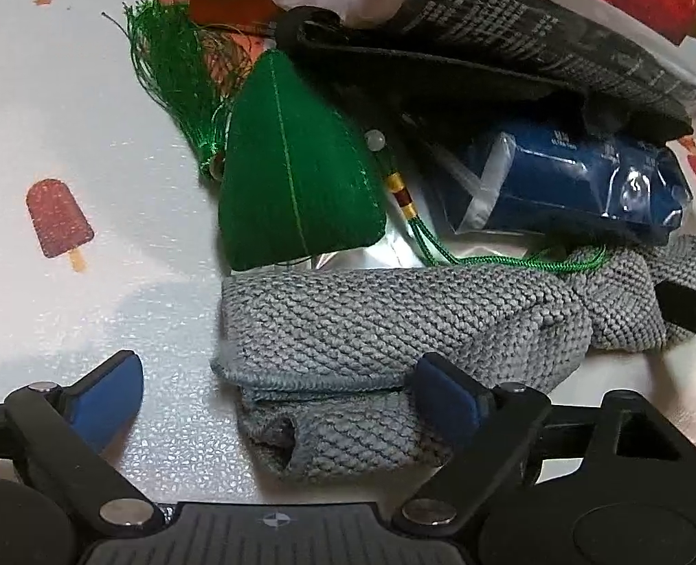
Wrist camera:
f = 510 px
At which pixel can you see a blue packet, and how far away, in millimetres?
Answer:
(569, 182), 178mm
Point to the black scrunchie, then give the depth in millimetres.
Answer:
no black scrunchie in this image
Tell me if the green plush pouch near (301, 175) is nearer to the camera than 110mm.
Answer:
no
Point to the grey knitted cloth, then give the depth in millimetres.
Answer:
(396, 326), 148mm
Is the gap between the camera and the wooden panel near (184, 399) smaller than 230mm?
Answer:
no wooden panel in view
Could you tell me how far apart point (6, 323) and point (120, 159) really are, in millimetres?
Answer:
80
